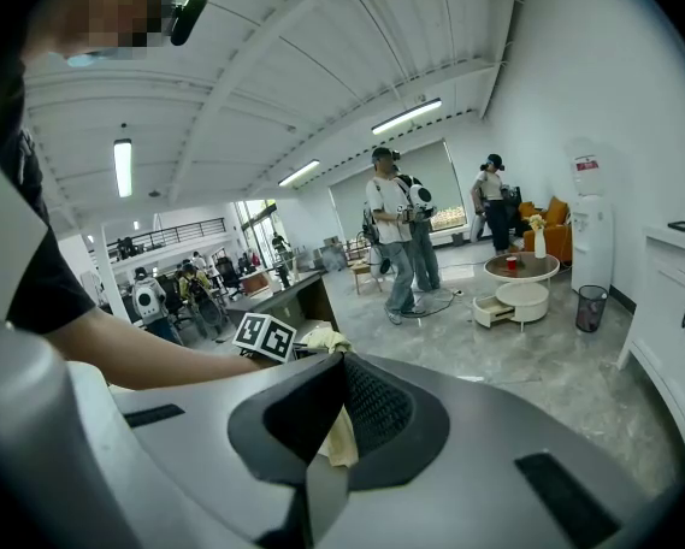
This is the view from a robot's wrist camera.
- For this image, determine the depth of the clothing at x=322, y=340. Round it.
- Close to 41 centimeters.
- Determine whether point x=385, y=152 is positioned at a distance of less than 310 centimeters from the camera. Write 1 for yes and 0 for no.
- 1
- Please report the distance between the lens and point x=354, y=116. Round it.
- 223 centimeters from the camera.
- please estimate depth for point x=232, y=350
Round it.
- About 210 centimeters.
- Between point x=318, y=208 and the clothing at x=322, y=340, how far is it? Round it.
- My estimate is 520 centimeters.
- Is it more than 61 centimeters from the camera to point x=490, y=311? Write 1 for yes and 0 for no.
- 1
